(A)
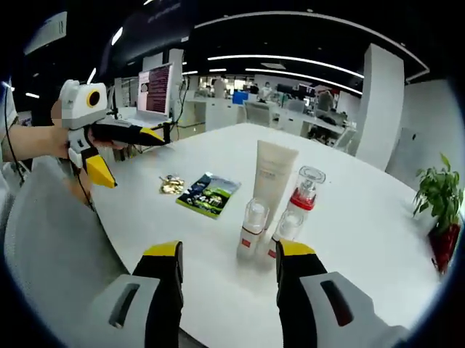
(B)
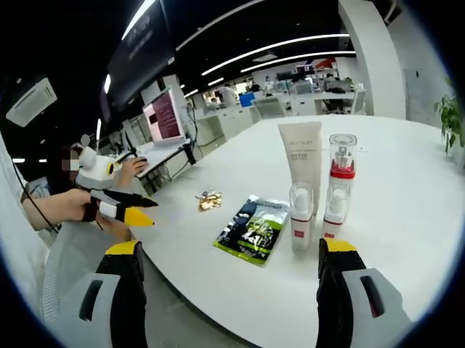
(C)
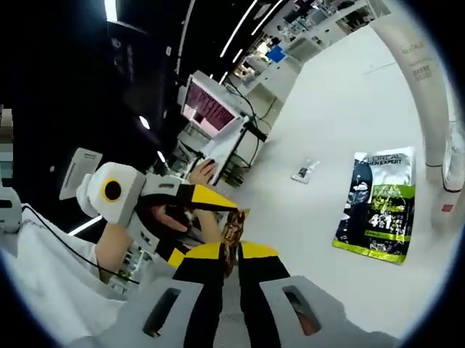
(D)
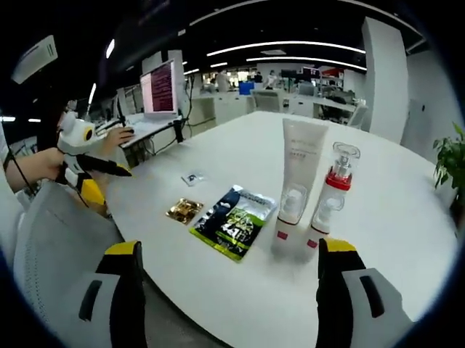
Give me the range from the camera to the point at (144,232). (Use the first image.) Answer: 269 mm
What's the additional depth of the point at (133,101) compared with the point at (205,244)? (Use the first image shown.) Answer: 3960 mm
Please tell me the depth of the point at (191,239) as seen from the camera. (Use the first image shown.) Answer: 275 mm
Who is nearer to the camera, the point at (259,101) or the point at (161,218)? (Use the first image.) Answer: The point at (161,218)
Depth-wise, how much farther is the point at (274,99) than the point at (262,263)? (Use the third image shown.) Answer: 3352 mm
